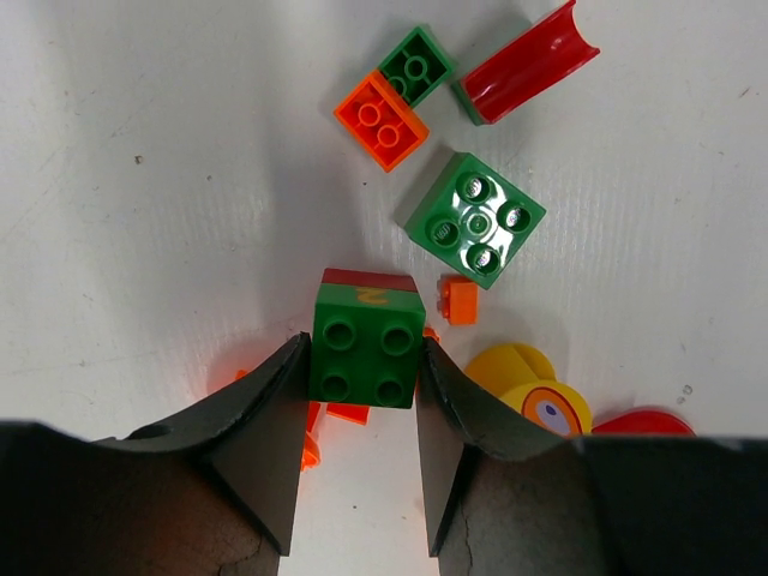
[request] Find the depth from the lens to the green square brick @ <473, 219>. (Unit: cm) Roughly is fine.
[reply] 14
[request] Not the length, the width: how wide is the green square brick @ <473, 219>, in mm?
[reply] 33
